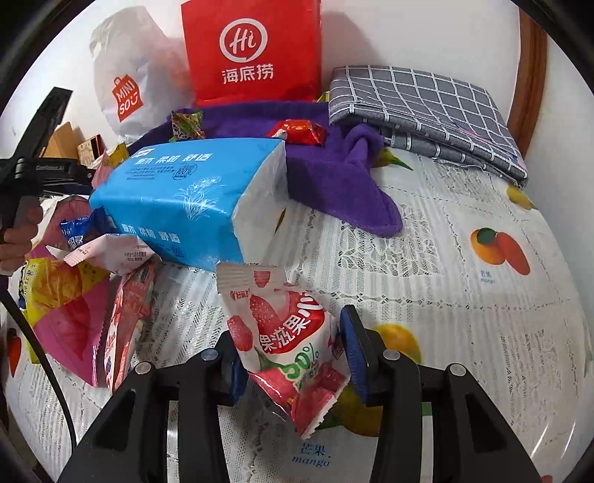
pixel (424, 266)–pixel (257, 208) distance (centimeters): 11.9
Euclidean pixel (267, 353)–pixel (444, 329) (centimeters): 10.7
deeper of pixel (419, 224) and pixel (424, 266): pixel (419, 224)
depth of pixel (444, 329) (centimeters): 11.5
